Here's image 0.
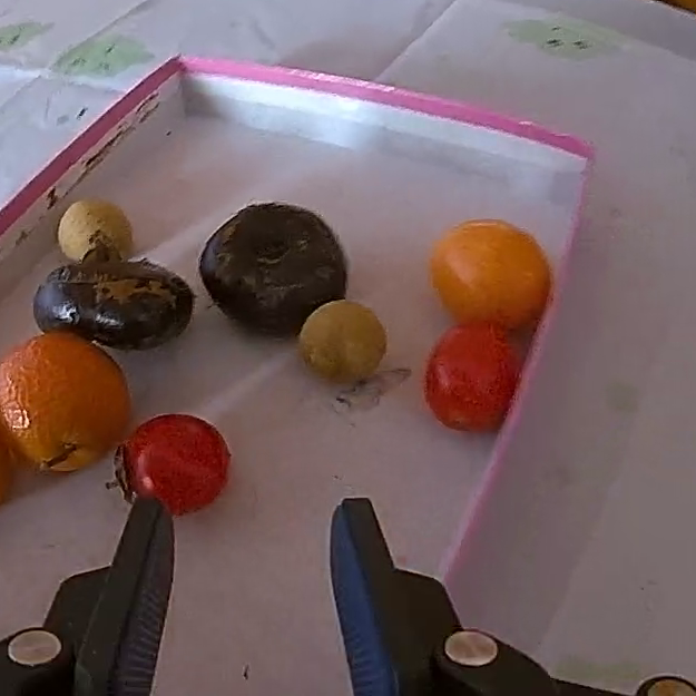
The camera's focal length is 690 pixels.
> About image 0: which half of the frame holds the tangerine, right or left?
left
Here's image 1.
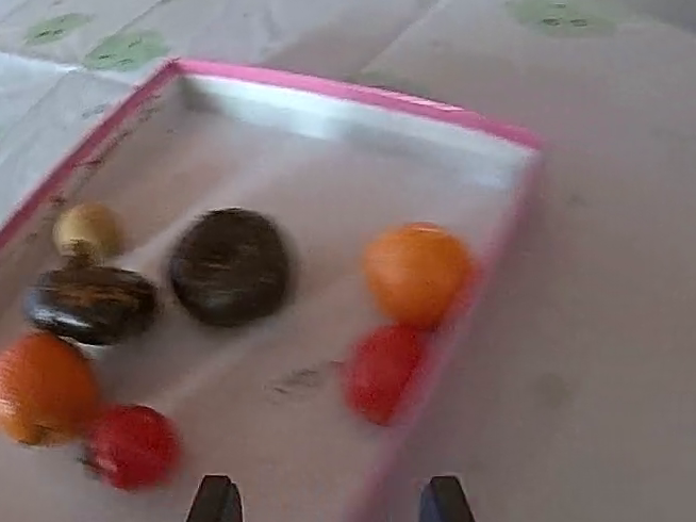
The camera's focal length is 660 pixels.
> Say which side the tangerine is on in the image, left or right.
left
